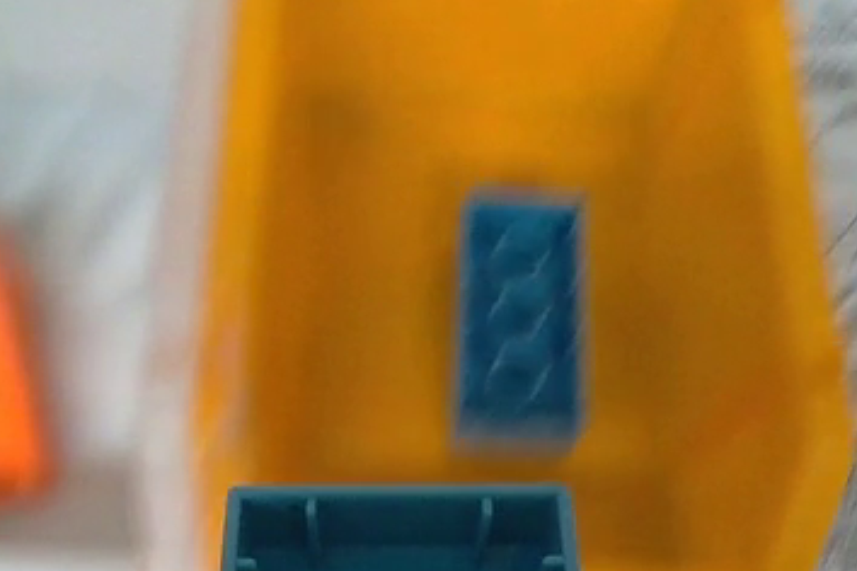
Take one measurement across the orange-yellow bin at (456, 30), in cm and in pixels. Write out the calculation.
Actual size ≈ 11.9 cm
Opposite edges: (215, 230), (827, 289)
Apparent size = √((827 − 215)² + (289 − 230)²) = 615 px
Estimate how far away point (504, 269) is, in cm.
24.6
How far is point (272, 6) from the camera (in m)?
0.21
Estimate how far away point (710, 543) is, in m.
0.21
